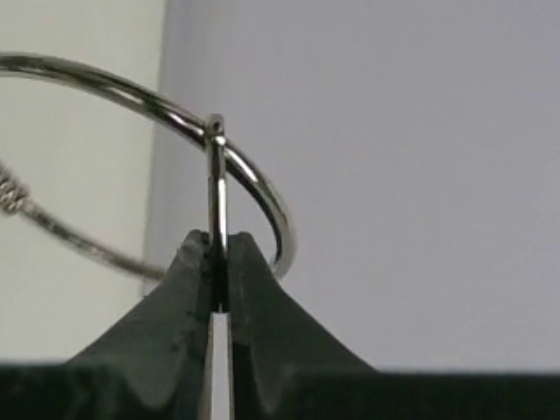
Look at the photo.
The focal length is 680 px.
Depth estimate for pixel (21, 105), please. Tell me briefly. 22.2 inches, roughly.
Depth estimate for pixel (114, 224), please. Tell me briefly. 28.4 inches, roughly.
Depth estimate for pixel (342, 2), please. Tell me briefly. 27.8 inches, roughly.
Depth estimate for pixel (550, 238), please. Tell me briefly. 25.8 inches, roughly.
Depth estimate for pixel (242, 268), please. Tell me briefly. 4.5 inches, roughly.
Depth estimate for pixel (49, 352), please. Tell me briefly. 25.2 inches, roughly.
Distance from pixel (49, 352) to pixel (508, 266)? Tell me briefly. It comes to 17.4 inches.
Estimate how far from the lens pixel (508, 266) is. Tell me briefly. 26.4 inches from the camera.
